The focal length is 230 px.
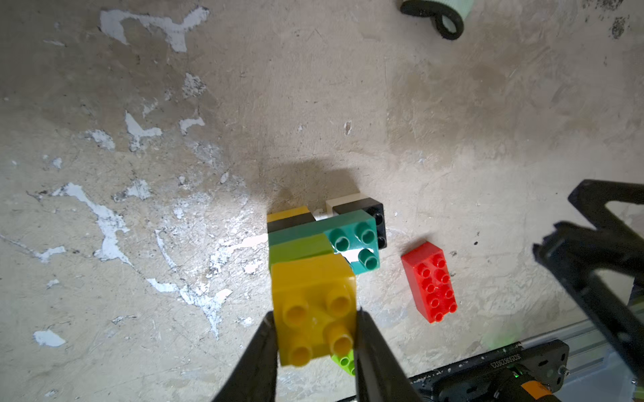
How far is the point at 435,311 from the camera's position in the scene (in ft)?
0.687

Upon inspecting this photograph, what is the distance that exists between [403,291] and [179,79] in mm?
248

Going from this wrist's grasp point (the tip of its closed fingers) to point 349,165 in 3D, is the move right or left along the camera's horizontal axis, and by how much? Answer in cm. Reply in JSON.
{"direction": "right", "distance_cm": 2.5}

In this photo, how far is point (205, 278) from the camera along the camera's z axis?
0.174 m

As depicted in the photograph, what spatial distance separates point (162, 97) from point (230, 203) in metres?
0.077

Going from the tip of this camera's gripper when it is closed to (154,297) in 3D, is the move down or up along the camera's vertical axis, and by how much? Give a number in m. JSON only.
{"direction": "down", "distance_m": 0.020}

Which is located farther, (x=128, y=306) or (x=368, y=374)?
(x=128, y=306)

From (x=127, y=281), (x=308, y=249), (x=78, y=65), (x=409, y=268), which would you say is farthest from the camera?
(x=409, y=268)

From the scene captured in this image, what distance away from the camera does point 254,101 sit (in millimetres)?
159

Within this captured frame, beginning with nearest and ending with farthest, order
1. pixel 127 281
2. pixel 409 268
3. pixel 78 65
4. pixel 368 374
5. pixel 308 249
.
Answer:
1. pixel 368 374
2. pixel 308 249
3. pixel 78 65
4. pixel 127 281
5. pixel 409 268

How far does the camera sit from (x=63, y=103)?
13.4cm

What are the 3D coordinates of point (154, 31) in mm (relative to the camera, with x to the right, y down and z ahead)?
(-101, -95, 138)

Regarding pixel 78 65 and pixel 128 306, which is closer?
pixel 78 65

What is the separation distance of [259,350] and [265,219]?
0.366 ft

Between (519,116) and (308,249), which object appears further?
(519,116)

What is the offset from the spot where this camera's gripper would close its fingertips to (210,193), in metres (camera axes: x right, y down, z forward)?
(-0.079, -0.053, 0.068)

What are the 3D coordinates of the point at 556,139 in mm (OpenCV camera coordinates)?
(247, -56, 234)

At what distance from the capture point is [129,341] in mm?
170

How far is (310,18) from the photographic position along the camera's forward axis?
6.20 inches

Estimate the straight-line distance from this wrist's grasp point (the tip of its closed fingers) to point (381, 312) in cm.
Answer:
15.1

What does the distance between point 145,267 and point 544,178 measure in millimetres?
380

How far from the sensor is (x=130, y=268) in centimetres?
16.0

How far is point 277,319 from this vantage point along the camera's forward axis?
81mm

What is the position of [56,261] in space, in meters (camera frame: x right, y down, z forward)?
(-0.174, 0.039, 0.149)

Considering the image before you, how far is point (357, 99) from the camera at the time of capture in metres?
0.176

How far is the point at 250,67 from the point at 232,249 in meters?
0.124

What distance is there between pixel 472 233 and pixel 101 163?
1.031 ft
